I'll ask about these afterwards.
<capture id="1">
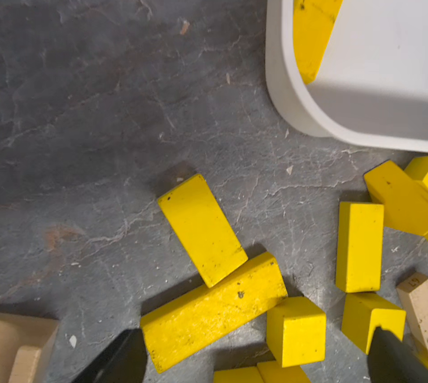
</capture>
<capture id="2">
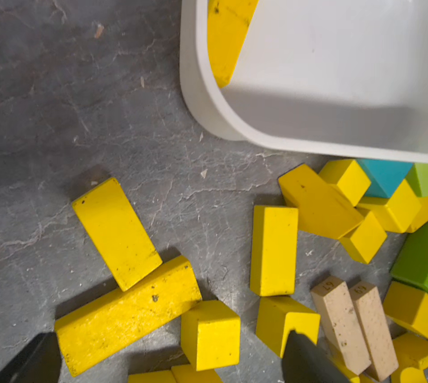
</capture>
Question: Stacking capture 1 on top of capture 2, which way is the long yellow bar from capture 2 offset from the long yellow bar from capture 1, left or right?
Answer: left

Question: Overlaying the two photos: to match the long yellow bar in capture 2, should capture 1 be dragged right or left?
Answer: left

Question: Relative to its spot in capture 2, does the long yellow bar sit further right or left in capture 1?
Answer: right

